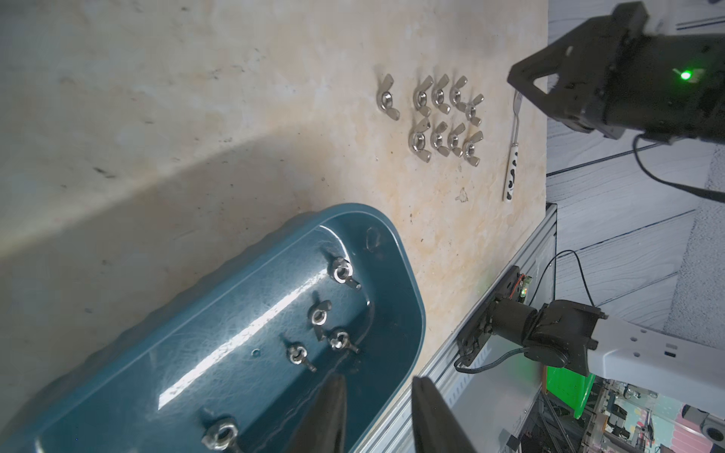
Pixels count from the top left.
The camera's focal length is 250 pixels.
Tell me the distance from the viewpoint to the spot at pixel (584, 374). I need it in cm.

About 33.6cm

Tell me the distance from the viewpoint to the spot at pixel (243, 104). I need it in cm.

About 16.3cm

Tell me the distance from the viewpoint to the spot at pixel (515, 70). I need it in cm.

About 24.4cm

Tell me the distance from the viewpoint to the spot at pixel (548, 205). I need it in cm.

About 58.8cm

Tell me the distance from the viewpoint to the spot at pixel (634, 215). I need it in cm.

About 51.7cm

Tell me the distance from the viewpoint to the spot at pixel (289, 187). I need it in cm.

About 19.2cm

